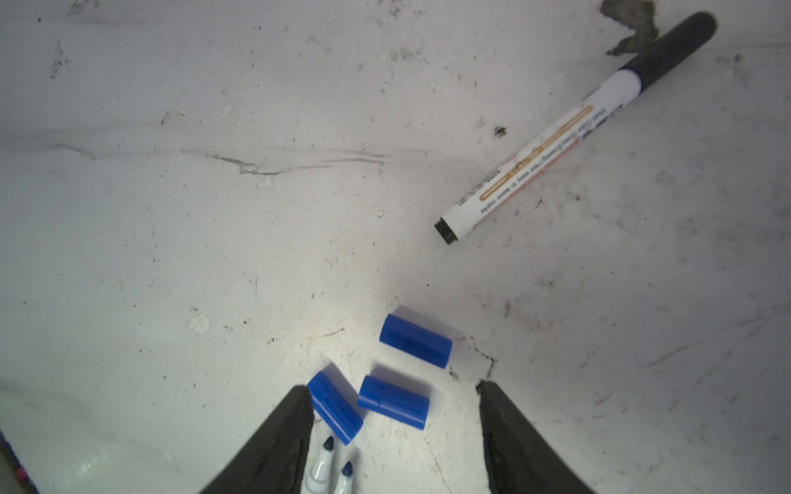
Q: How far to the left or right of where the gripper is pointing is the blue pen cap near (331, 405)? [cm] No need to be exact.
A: Left: 3 cm
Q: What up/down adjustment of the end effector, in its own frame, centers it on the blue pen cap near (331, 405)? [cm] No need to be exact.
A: Down: 5 cm
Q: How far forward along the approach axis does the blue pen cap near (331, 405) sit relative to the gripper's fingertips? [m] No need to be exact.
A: Around 0.03 m
